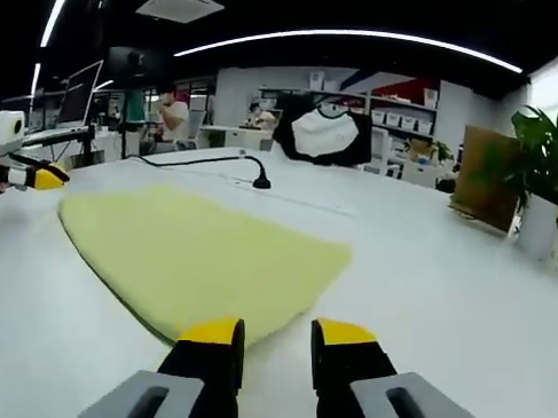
<question>Pixel (307, 389) is how far from the camera? No need to be exact.</question>
<answer>around 0.1 metres</answer>
<question>What's the depth of pixel (424, 33) in this frame? No need to be exact.</question>
<answer>around 2.3 metres</answer>
<question>From where the camera is, is the garment near (202, 257) the more distant one compared to pixel (299, 65)?</question>
<answer>no</answer>
<question>Which is the far one, pixel (204, 84) or pixel (313, 134)?</question>
<answer>pixel (204, 84)</answer>
<question>camera to pixel (384, 119) distance pls
No need to be exact.</question>
<answer>around 4.2 metres</answer>
<question>what depth is pixel (273, 282) at
No need to be exact.</question>
<answer>around 0.2 metres</answer>
<question>how far apart pixel (384, 119) and pixel (424, 33)
No need to be exact.</question>
<answer>around 2.1 metres</answer>
